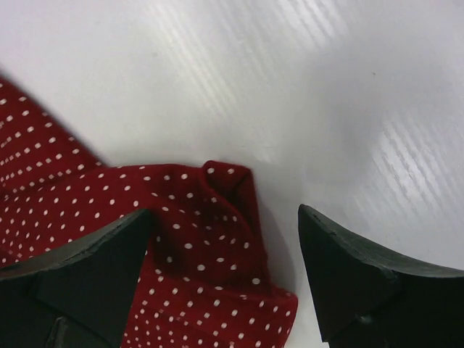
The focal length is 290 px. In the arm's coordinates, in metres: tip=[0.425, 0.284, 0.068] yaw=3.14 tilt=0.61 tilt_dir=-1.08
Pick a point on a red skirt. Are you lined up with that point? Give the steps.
Red skirt: at (109, 196)
Where the gripper would land if lowered vertically: (235, 198)
Offset right in the picture ≈ -0.074 m
Offset up in the picture ≈ -0.001 m
Picture right, in the arm's axes = (cos(yaw), sin(yaw)) = (cos(3.14), sin(3.14)) = (-1.000, 0.002)
Picture up, in the arm's axes = (-sin(yaw), cos(yaw)) = (-0.002, -1.000)
Move = offset right × picture right + offset up × picture up = -0.074 × (-1.000, 0.002) + (-0.001) × (-0.002, -1.000) = (0.074, 0.001) m
New position = tip + move = (0.425, 0.284) + (0.074, 0.001) = (0.499, 0.285) m
Length of the move = √(0.074² + 0.001²) = 0.074 m
Lined up (within 0.02 m)? 0.074 ≥ 0.02, so no
